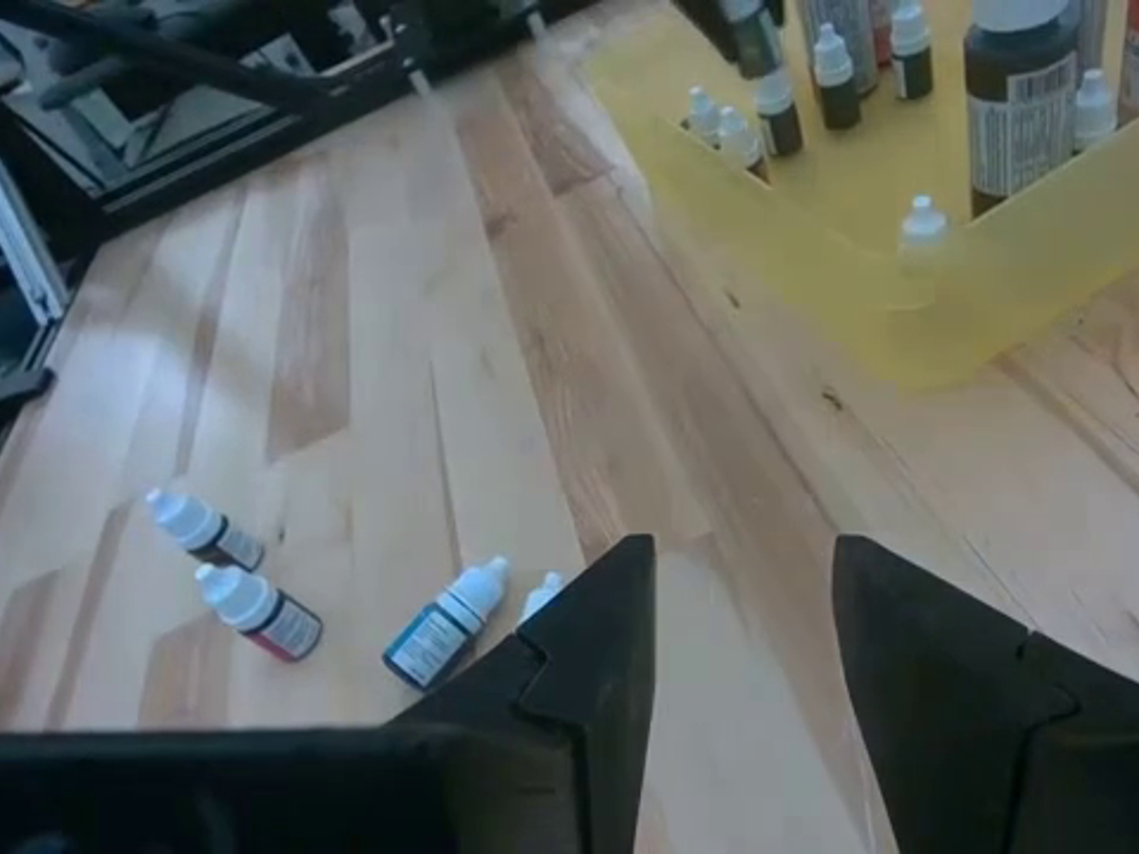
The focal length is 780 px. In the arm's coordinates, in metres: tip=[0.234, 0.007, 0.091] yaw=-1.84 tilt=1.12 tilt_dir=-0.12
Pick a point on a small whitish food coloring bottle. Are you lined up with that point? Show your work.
Small whitish food coloring bottle: pixel (255, 606)
Going straight down, the gripper lands at: (846, 802)
Offset right in the picture ~ -0.181 m
Offset up in the picture ~ 0.067 m
Picture right, in the arm's axes = (cos(yaw), sin(yaw)) = (cos(-1.84), sin(-1.84)) = (-0.266, -0.964)
Picture up, in the arm's axes = (-sin(yaw), cos(yaw)) = (0.964, -0.266)
Move = offset right * picture right + offset up * picture up = -0.181 * (-0.266, -0.964) + 0.067 * (0.964, -0.266) = (0.113, 0.157) m
New position = tip + move = (0.234, 0.007) + (0.113, 0.157) = (0.347, 0.164) m
Distance to move = sqrt(0.113**2 + 0.157**2) = 0.193 m
Lined up (within 0.02 m)? 0.193 >= 0.02, so no
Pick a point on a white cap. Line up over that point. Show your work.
White cap: pixel (1092, 96)
Going straight down, the gripper lands at: (846, 802)
Offset right in the picture ~ 0.120 m
Offset up in the picture ~ 0.203 m
Picture right, in the arm's axes = (cos(yaw), sin(yaw)) = (cos(-1.84), sin(-1.84)) = (-0.266, -0.964)
Picture up, in the arm's axes = (-sin(yaw), cos(yaw)) = (0.964, -0.266)
Move = offset right * picture right + offset up * picture up = 0.120 * (-0.266, -0.964) + 0.203 * (0.964, -0.266) = (0.164, -0.170) m
New position = tip + move = (0.234, 0.007) + (0.164, -0.170) = (0.398, -0.163) m
Distance to move = sqrt(0.164**2 + (-0.170)**2) = 0.236 m
Lined up before the move (within 0.02 m)? 0.236 >= 0.02, so no
